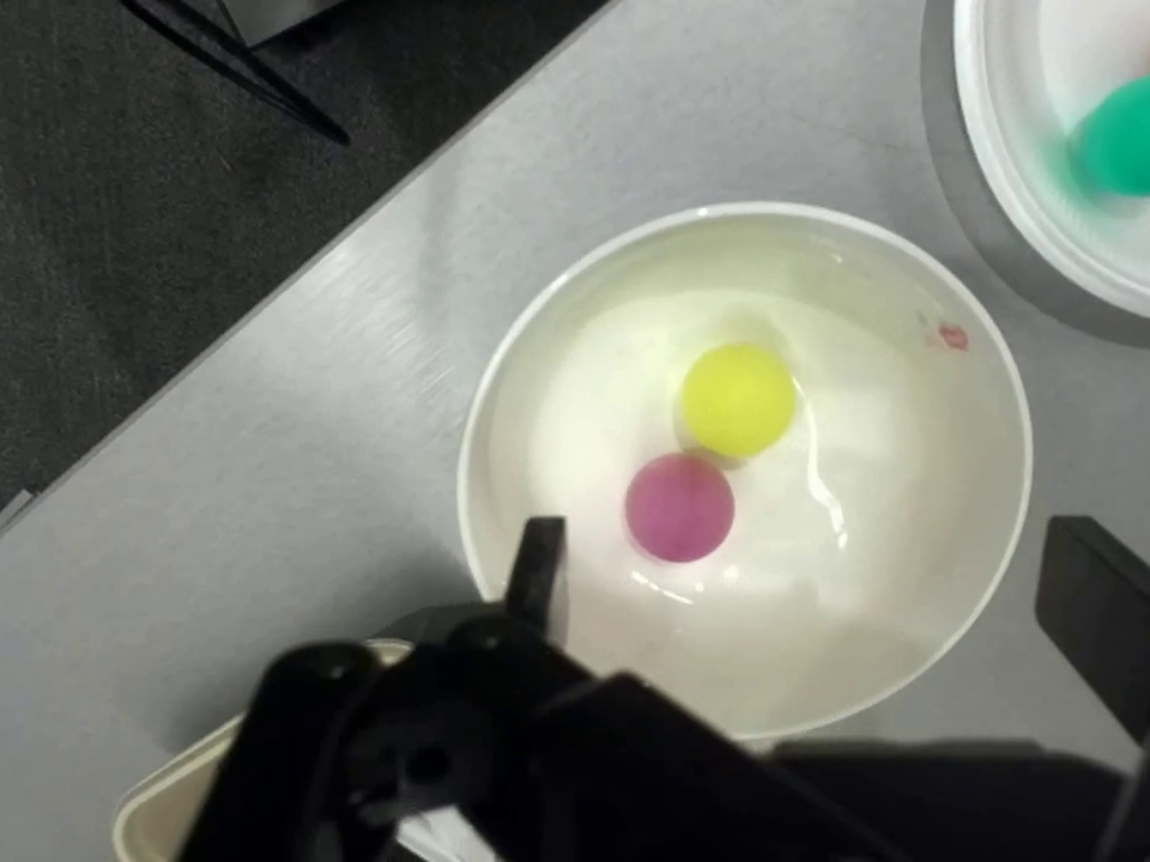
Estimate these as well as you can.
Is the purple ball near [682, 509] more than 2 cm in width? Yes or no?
Yes.
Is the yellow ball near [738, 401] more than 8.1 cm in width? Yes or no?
No.
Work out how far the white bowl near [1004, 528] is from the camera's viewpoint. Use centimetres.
28 cm.
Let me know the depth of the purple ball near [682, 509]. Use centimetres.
31 cm.
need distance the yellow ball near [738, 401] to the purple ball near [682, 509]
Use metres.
0.05 m.
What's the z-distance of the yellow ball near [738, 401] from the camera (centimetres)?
29 cm.
